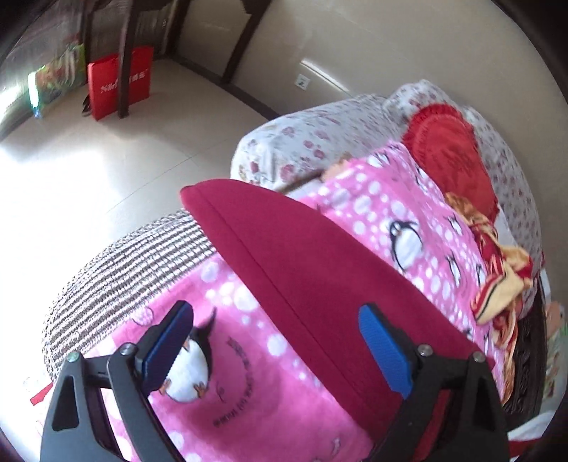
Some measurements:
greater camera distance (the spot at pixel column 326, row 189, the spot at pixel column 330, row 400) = spot at pixel column 326, row 189
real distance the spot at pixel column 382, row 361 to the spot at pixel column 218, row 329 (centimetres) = 9.5
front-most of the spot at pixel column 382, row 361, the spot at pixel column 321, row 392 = spot at pixel column 382, row 361
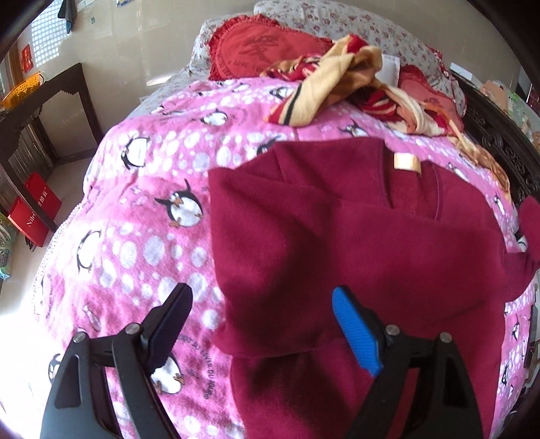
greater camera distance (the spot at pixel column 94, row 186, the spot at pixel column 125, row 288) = spot at pixel column 94, row 186
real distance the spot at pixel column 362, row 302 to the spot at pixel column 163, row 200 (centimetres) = 19.9
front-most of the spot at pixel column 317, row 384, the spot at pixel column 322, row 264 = spot at pixel column 317, row 384
